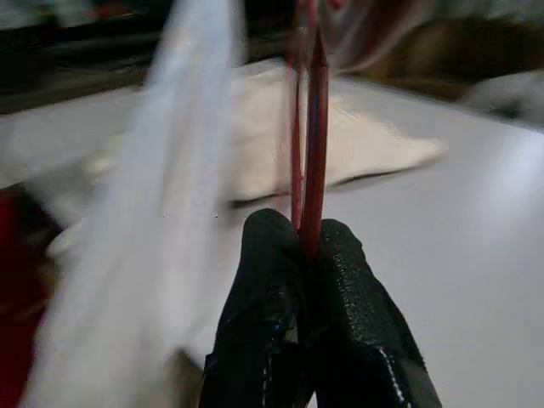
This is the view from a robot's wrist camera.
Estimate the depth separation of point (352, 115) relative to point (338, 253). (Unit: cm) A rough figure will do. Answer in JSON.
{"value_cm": 45}
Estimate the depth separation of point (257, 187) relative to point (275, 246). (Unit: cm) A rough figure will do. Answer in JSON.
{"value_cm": 31}
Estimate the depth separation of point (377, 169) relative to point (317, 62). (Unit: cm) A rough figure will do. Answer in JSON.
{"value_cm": 37}
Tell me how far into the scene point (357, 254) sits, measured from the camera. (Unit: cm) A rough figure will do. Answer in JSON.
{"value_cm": 7}
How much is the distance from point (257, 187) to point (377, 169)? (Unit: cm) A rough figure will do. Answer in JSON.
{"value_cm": 16}
